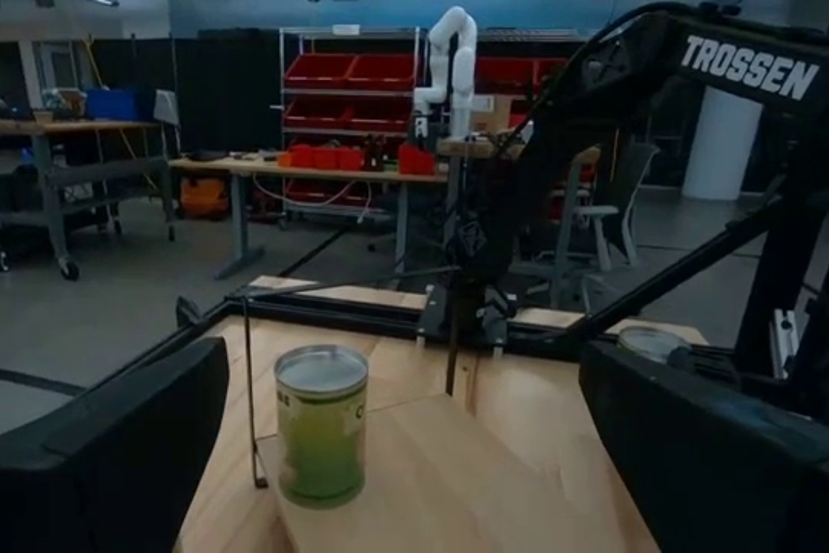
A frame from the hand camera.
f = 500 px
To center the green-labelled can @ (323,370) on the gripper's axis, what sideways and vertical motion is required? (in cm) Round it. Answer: It's 5 centimetres to the left and 12 centimetres down in the gripper's frame.
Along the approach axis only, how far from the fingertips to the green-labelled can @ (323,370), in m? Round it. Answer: It's 0.21 metres.
